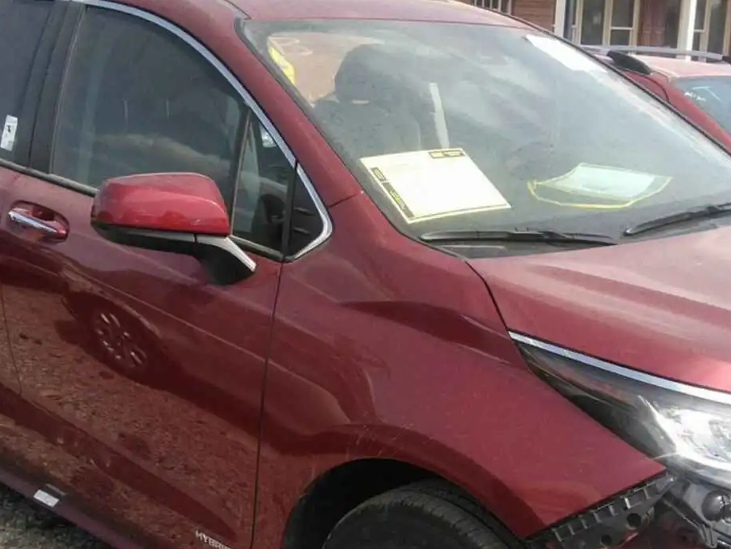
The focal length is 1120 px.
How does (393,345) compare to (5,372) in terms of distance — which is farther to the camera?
(5,372)

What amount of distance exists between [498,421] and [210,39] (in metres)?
1.44

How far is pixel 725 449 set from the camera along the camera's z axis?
215 centimetres

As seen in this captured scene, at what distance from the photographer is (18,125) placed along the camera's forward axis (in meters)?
3.68

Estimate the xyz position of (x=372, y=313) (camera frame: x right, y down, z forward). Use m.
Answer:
(0.02, 0.09, 2.59)

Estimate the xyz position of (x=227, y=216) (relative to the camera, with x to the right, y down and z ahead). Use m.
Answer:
(-0.35, -0.14, 2.86)

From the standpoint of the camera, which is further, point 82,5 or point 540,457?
point 82,5

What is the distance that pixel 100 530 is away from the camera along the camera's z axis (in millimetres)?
3427

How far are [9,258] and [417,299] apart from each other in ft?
5.29

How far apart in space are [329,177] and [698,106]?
3755 mm

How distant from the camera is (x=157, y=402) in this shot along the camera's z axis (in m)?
3.08

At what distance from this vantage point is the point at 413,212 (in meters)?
2.74

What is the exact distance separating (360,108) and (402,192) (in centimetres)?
35

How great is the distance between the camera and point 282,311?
9.02 ft

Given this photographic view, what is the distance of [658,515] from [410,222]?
0.93 metres

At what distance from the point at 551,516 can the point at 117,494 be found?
5.27 ft

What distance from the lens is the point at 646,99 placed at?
3799 millimetres

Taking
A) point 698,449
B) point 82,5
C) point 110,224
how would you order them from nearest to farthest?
point 698,449, point 110,224, point 82,5

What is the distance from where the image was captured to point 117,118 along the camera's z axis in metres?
3.40

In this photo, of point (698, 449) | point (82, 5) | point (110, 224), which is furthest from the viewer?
point (82, 5)

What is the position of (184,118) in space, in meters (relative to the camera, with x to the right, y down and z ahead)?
(-0.50, -0.43, 3.19)

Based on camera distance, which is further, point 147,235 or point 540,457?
point 147,235

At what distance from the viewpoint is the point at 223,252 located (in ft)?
9.31
